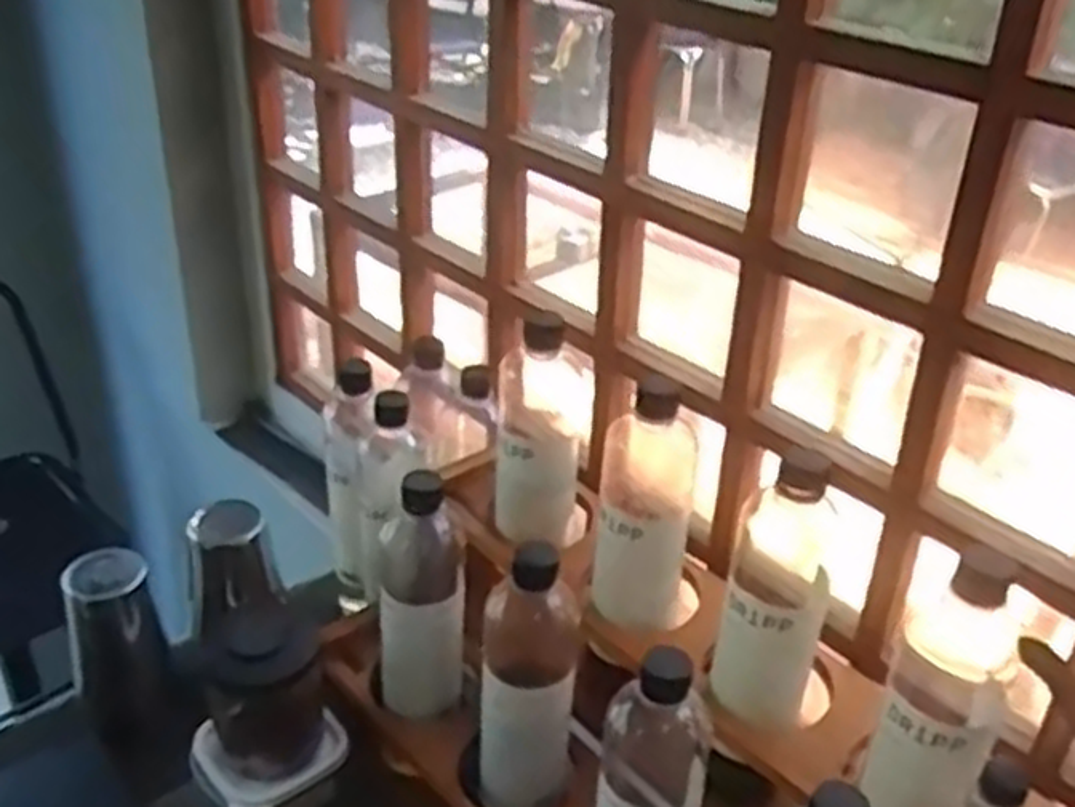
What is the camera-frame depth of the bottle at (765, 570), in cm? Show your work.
Edges: (808, 448), (752, 724)
Real span across the view ~ 18.3 cm
Span in the image = sqrt((808 - 752)**2 + (724 - 448)**2) = 282 px
Focal length ~ 1070 px
Distance from the camera = focal length * real span / span in the image = 1070 * 18.3 / 282 = 69.4 cm
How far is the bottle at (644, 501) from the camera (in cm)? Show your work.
Edges: (659, 374), (631, 628)
Real span across the view ~ 18.1 cm
Span in the image = sqrt((659 - 631)**2 + (628 - 374)**2) = 256 px
Distance from the camera = focal length * real span / span in the image = 1070 * 18.1 / 256 = 75.7 cm
